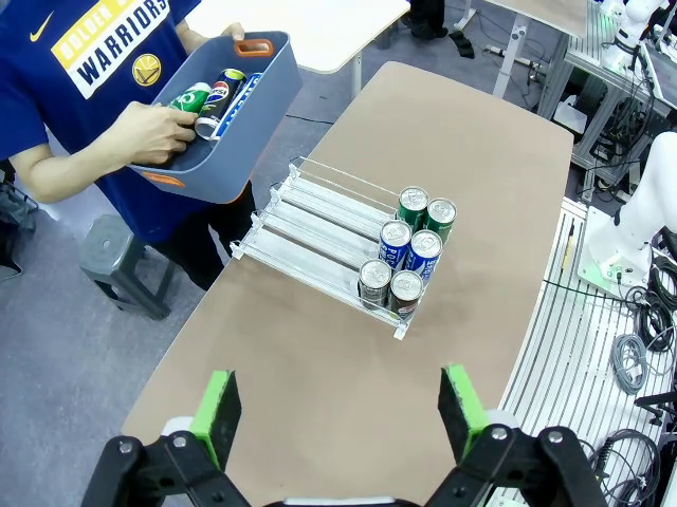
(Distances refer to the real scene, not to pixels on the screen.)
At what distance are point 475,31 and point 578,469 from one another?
3315 millimetres

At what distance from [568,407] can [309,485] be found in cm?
59.7

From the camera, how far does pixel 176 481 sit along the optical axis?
0.088m

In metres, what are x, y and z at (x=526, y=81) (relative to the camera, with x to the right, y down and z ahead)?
(1.328, -1.243, 2.293)

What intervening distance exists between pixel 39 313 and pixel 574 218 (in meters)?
2.471

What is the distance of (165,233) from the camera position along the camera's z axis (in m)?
0.860

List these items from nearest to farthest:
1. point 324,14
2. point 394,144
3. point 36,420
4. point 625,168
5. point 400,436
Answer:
point 400,436 → point 394,144 → point 324,14 → point 36,420 → point 625,168

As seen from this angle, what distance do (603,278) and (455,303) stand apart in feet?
1.610

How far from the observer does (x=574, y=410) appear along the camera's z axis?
2.335ft

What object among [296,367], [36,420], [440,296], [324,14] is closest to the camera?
[296,367]

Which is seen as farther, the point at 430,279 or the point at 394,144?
the point at 394,144

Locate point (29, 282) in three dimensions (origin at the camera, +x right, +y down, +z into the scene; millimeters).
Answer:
(-1833, 156, 1712)

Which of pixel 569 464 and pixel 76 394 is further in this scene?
pixel 76 394

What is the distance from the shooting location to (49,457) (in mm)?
1280

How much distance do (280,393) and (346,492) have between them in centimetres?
21.2

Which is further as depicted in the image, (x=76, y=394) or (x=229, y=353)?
(x=76, y=394)

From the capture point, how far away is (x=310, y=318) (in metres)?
0.704

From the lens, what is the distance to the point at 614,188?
1.814 m

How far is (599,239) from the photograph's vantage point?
0.836 meters

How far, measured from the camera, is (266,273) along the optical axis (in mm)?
747

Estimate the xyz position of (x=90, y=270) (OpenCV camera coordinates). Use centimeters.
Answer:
(-99.4, 5.9, 129.5)

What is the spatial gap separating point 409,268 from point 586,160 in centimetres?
177.4

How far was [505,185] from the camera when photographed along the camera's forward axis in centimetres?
82.4
